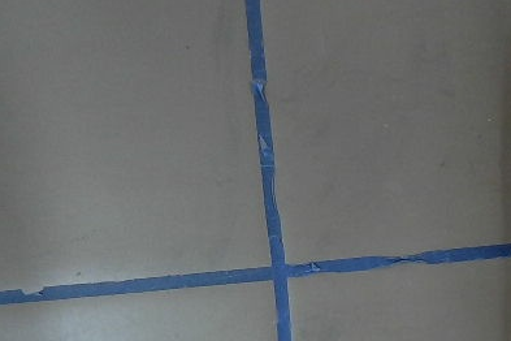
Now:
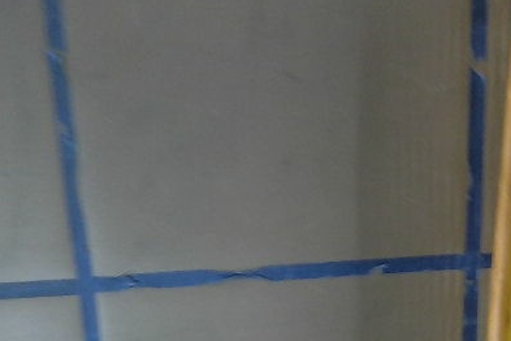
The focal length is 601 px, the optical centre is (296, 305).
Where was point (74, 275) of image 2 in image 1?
[270, 263]
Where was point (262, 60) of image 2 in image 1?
[425, 83]
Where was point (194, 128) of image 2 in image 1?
[369, 140]
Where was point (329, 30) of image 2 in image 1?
[480, 56]
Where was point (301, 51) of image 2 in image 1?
[456, 74]
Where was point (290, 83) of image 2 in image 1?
[448, 100]
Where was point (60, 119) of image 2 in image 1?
[263, 138]
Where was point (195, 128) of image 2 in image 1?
[370, 140]
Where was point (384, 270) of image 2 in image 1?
out of view
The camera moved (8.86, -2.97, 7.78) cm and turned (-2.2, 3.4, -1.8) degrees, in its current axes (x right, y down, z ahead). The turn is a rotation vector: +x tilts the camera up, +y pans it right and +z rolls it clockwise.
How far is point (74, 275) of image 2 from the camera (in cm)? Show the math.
Match in image 1: (270, 263)
Lens distortion: small
Without the rotation = (270, 263) rotated by (2.2, -3.4, 1.8) degrees = (236, 238)
Shift in x = 236 - 74 = 162 px
Pixels from centre = 236 - 296 = -60 px
Depth = (focal length * move right - pixels from centre * move ahead) / shift = (601 * 8.86 - (-60) * 7.78) / 162 = (5324.86 - (-466.8)) / 162 = 5791.66 / 162 = 35.8 cm
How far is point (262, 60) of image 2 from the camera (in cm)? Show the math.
Match in image 1: (425, 83)
Lens distortion: small
Without the rotation = (425, 83) rotated by (2.2, -3.4, 1.8) degrees = (397, 63)
Shift in x = 397 - 262 = 135 px
Pixels from centre = 397 - 296 = 101 px
Depth = (focal length * move right - pixels from centre * move ahead) / shift = (601 * 8.86 - 101 * 7.78) / 135 = (5324.86 - 785.78) / 135 = 4539.08 / 135 = 33.6 cm
